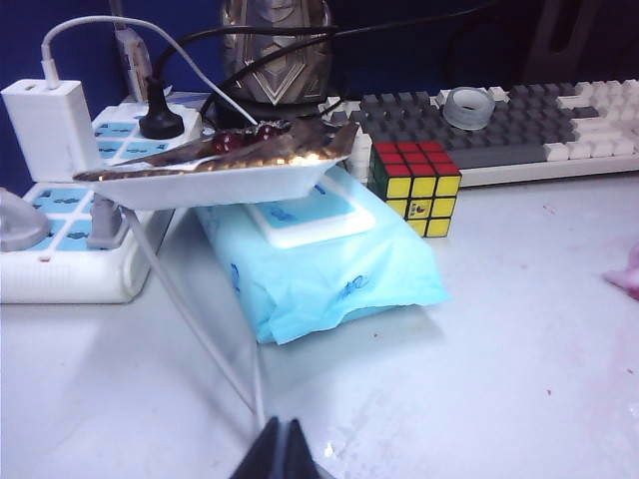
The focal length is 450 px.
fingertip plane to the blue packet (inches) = 5.8
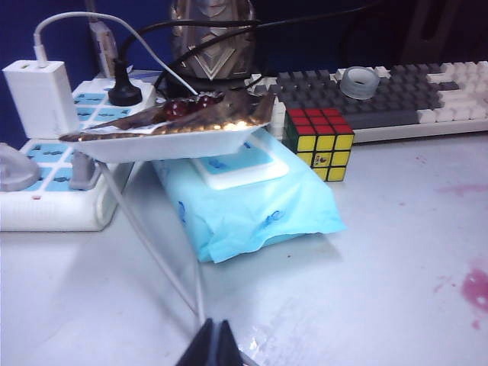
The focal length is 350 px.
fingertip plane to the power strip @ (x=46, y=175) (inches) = 7.8
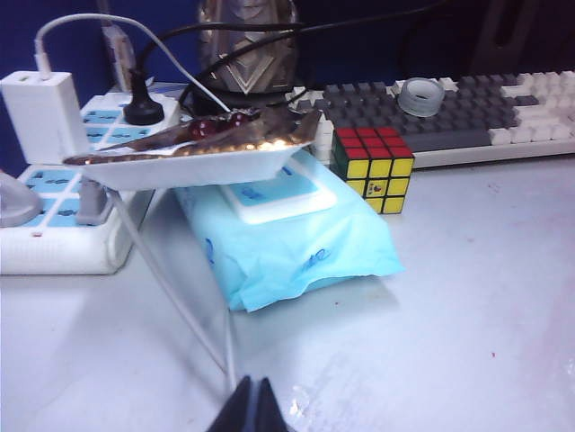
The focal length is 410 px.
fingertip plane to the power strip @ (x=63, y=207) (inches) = 7.8
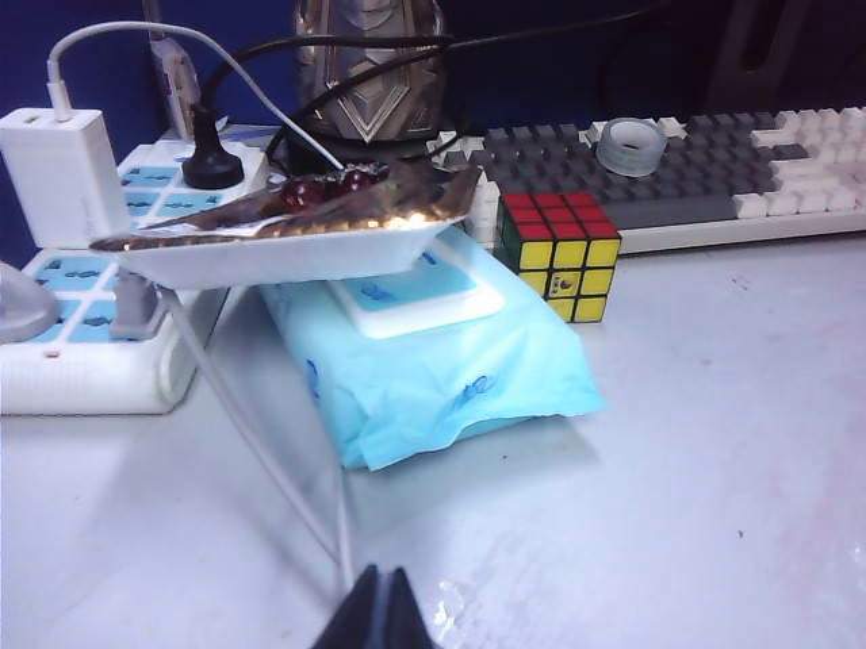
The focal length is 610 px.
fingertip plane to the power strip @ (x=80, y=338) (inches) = 7.0
